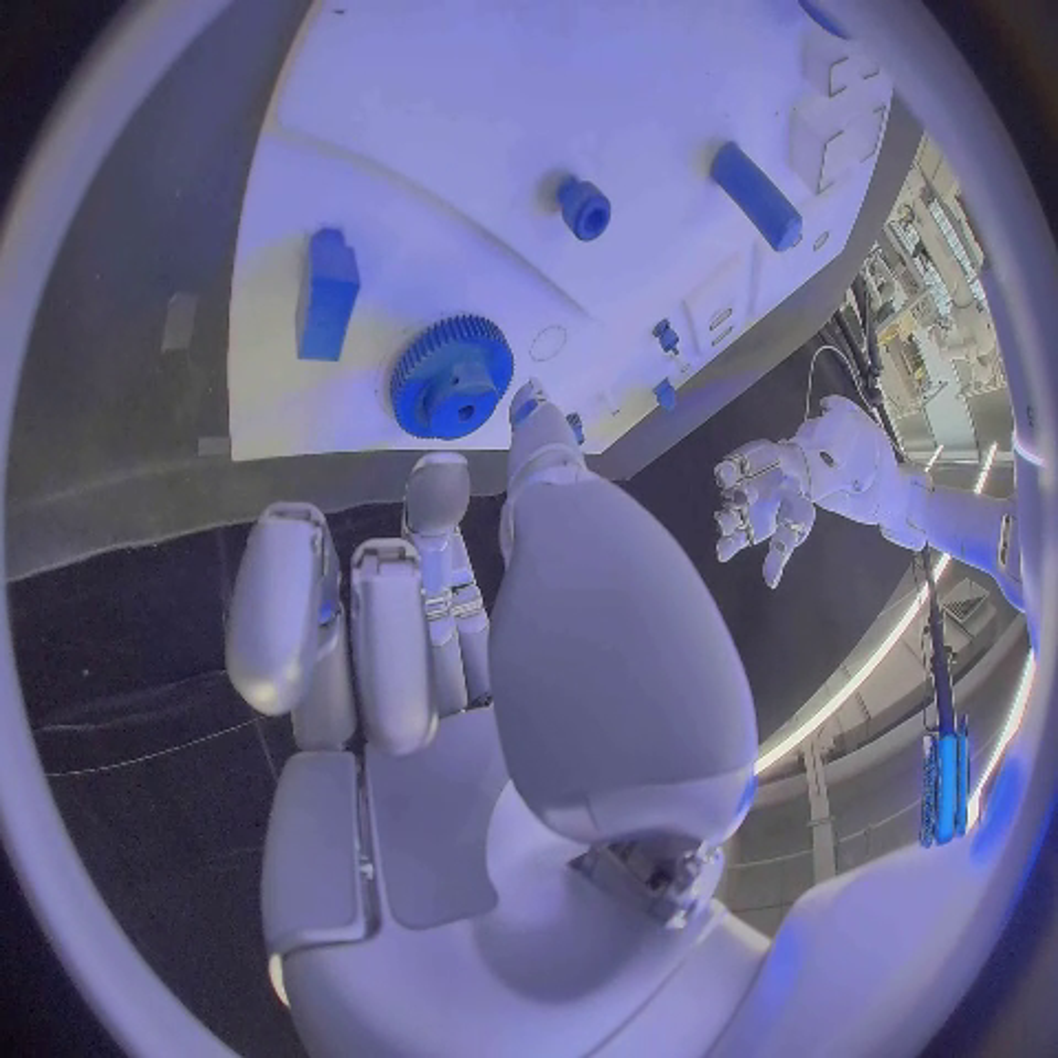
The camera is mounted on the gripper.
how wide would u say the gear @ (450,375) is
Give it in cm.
Looks like 5.6 cm.
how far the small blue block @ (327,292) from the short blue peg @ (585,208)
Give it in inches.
Around 2.7 in.
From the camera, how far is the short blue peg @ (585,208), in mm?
It's 63 mm away.
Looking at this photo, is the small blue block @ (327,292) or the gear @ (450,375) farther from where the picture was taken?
the gear
